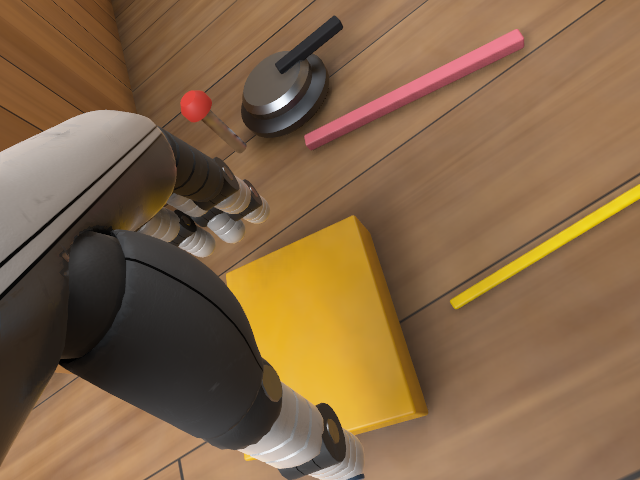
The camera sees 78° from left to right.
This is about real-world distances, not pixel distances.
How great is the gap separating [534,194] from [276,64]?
0.268 m

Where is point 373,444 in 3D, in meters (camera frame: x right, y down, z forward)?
(0.035, 0.134, 0.260)

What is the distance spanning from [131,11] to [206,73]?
0.340m

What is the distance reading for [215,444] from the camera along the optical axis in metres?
0.128

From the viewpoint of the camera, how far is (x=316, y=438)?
153 mm

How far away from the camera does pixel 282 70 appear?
0.391 meters

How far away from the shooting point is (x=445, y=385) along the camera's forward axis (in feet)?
0.833

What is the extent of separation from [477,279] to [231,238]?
0.566 feet

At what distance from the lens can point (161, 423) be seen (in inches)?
13.52

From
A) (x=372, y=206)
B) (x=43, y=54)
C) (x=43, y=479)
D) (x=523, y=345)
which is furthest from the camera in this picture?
(x=43, y=54)

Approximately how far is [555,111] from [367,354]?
22.3 cm

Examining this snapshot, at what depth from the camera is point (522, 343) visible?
0.243 meters

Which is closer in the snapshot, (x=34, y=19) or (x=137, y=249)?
(x=137, y=249)

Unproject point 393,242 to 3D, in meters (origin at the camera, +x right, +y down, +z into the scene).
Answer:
(0.057, 0.002, 0.309)

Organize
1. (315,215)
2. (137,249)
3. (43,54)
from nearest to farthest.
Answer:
1. (137,249)
2. (315,215)
3. (43,54)

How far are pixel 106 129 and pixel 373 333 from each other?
0.188 metres

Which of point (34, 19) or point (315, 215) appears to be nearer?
point (315, 215)

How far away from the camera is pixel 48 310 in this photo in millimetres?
78

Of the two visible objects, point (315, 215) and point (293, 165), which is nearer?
point (315, 215)

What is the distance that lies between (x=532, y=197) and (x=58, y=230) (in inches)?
10.96

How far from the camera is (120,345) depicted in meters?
0.093

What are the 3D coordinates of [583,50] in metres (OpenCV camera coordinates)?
(0.198, -0.143, 0.298)

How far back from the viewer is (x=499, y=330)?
25.2 centimetres
